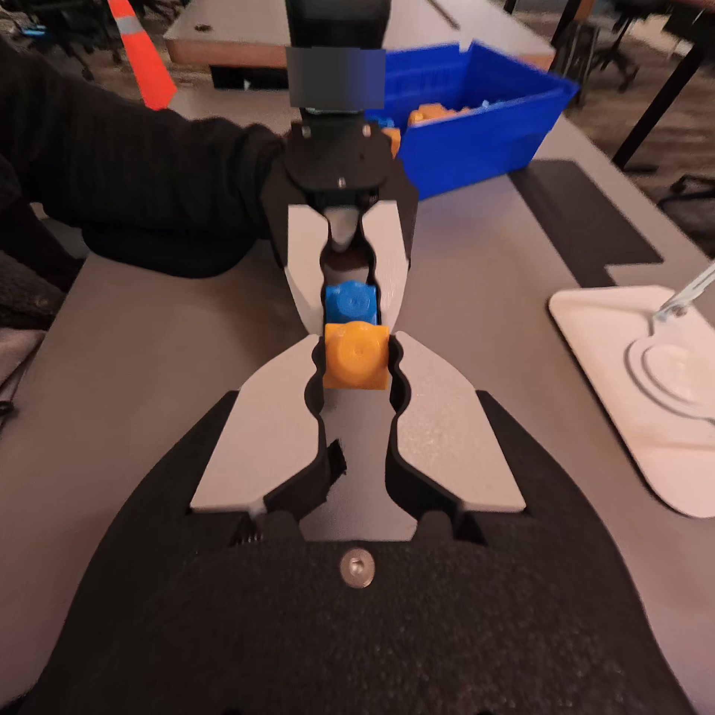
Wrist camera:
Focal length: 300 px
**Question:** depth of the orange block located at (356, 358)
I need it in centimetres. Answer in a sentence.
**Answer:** The range from the camera to the orange block located at (356, 358) is 12.4 cm.

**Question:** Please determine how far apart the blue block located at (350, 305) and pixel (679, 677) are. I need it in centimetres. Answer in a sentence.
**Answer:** The segment joining the blue block located at (350, 305) and pixel (679, 677) has a length of 29.5 cm.

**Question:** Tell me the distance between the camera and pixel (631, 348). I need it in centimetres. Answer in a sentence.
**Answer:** From the viewpoint of this photo, pixel (631, 348) is 29.5 cm away.

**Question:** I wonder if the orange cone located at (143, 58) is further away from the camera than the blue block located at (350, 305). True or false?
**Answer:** True

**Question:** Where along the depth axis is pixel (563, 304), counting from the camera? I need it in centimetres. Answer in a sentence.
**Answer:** In camera coordinates, pixel (563, 304) has a depth of 32.7 cm.

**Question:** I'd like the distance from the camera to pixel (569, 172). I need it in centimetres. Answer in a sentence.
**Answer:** The depth of pixel (569, 172) is 48.4 cm.

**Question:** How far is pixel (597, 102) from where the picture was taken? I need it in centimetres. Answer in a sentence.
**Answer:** The distance from the camera to pixel (597, 102) is 256.1 cm.

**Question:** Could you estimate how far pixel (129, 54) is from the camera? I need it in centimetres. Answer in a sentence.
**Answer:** The camera depth at pixel (129, 54) is 159.1 cm.

